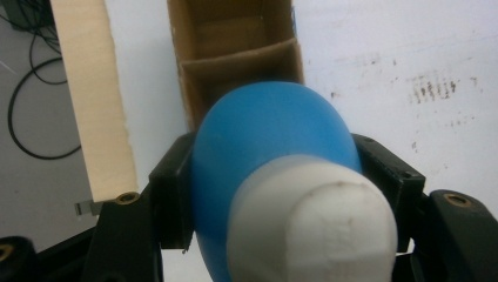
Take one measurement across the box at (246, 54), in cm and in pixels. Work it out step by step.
Actual size: about 9.8 cm
Edge pixels: (178, 65), (298, 46)
Apparent size = sqrt((298 - 178)^2 + (65 - 46)^2) = 121 px
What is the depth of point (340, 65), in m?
0.372
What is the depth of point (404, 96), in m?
0.376
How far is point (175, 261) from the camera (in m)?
0.384
